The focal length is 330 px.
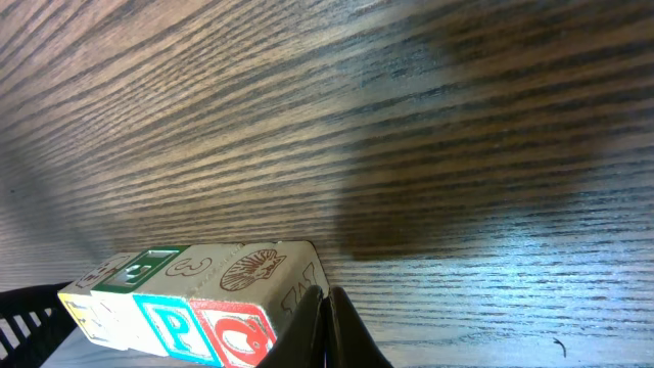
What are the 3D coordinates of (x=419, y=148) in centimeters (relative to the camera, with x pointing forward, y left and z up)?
(8.1, -2.3, 0.8)

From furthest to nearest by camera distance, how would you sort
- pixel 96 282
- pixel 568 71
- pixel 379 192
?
pixel 96 282
pixel 379 192
pixel 568 71

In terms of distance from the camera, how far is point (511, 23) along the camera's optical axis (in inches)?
2.50

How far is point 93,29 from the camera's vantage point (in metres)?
0.11

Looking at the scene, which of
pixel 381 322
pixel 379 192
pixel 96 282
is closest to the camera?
pixel 379 192

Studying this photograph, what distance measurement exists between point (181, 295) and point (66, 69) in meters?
0.10

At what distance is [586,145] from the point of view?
6.7 centimetres

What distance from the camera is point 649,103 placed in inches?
2.38

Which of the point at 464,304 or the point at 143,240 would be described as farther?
the point at 143,240

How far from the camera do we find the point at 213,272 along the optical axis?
11.0 centimetres

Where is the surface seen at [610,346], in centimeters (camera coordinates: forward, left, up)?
(8.3, -7.2, -4.1)

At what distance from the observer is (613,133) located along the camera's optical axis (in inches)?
2.53

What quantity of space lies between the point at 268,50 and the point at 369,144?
36mm

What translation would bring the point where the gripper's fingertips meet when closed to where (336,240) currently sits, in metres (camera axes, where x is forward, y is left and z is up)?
(0.010, -0.004, 0.017)

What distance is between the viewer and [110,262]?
155mm

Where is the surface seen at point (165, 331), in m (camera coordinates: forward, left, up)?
(0.114, 0.055, -0.052)

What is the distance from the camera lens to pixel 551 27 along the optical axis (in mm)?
61

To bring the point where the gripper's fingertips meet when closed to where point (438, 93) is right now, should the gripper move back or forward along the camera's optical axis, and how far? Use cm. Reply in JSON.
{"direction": "back", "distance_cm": 2.1}

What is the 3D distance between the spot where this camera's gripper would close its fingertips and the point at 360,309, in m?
0.02

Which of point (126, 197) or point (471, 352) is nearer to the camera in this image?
point (471, 352)

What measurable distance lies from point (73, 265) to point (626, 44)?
26.0cm

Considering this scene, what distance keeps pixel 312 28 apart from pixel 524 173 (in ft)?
0.20

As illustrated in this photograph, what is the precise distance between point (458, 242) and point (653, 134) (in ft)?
0.15

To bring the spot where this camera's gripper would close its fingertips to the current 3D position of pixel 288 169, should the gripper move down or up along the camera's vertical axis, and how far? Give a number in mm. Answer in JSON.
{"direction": "up", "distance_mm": 39}

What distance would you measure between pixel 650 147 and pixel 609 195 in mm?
11

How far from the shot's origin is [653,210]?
6.7 cm

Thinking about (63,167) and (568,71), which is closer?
(568,71)
